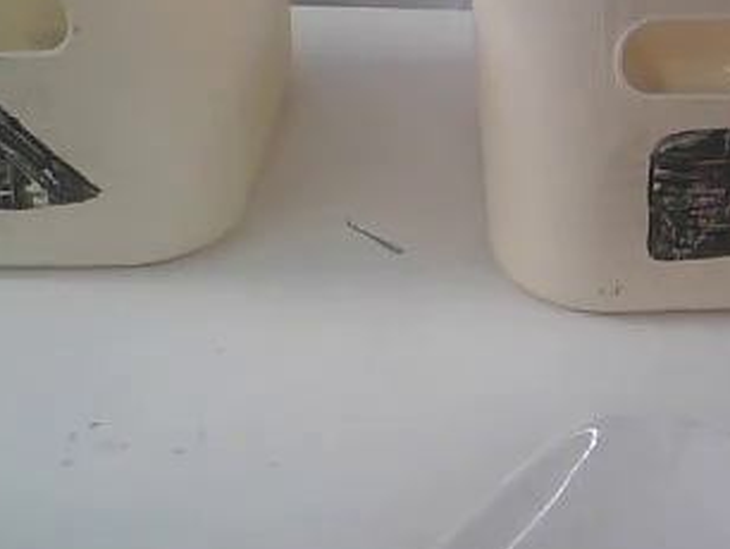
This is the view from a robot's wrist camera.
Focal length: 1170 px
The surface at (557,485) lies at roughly 36.9 cm from the camera.
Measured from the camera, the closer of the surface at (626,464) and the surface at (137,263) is the surface at (626,464).
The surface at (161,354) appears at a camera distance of 44.9 cm.
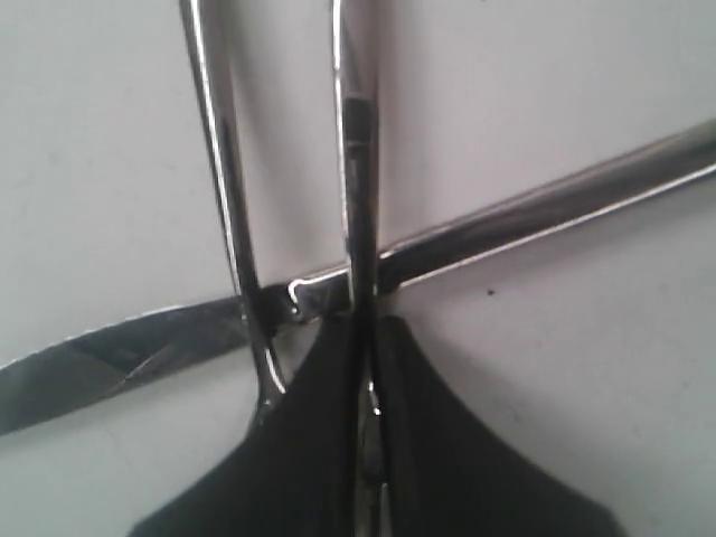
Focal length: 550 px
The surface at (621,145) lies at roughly 11.3 cm from the camera.
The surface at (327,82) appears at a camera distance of 11.3 cm.
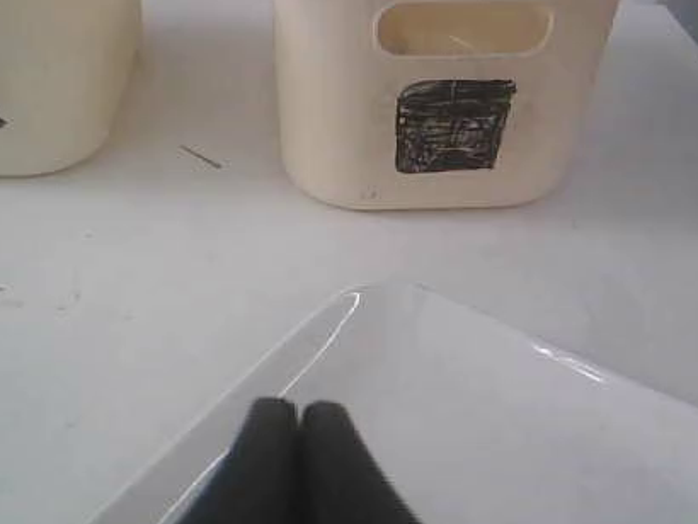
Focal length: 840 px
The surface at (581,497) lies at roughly 31.9 cm from the camera.
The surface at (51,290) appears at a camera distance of 39.6 cm.
